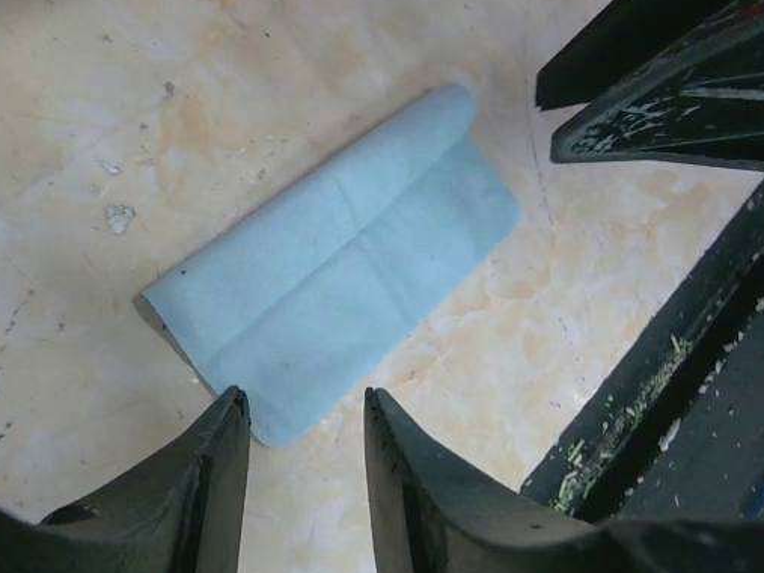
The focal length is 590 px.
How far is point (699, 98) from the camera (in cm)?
15.4
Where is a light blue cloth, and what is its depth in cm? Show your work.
Pixel: (287, 311)
Opposite edges: (298, 182), (406, 333)
Size in the image = sqrt((406 - 298)^2 + (333 - 182)^2) = 186 px
Actual size ≈ 6.4 cm
Distance from the camera = focal length * actual size / size in the image = 590 * 6.4 / 186 = 20.3 cm
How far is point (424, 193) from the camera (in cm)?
21.5
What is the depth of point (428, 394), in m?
0.210
